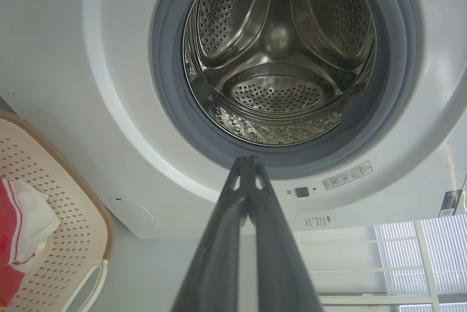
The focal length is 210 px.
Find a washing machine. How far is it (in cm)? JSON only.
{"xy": [278, 79], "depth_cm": 67.3}
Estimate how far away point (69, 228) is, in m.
0.390
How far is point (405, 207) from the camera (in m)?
0.360
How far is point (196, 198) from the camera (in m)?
0.420
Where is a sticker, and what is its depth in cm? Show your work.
Position in the image: (361, 170)
Endpoints: (325, 186), (370, 166)
Size in pixels = √((370 − 325)² + (186 − 166)²) = 49 px
Physical size ≈ 8.2 cm
Distance from the camera = focal length × physical size / size in pixels = 210 × 8.2 / 49 = 35.1 cm
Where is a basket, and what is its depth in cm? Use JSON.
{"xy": [17, 155], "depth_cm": 31.6}
